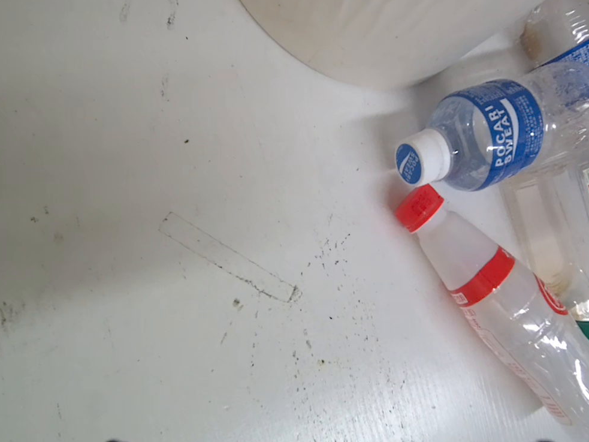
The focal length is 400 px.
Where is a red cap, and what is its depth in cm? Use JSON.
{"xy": [422, 203], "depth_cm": 25.5}
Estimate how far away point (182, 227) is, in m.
0.225
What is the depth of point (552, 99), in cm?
26.6
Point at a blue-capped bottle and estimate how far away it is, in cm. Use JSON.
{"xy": [506, 125], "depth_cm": 24.2}
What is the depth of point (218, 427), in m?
0.220
